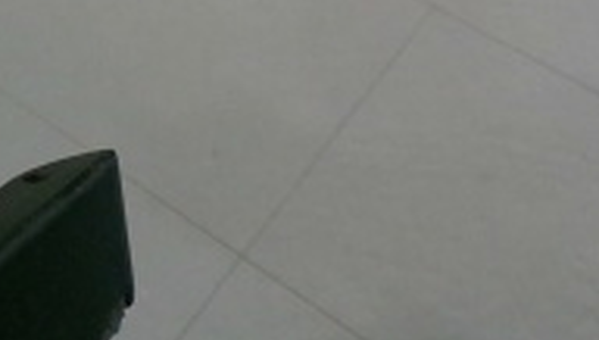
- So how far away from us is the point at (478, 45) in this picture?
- 194 mm.
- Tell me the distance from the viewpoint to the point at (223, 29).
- 207 mm.
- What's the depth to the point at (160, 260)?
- 183 mm.
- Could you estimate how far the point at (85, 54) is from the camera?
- 210 mm.
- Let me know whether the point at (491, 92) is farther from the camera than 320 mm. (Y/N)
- N.
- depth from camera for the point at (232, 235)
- 183 mm.
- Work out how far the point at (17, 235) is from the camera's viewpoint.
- 74 mm.
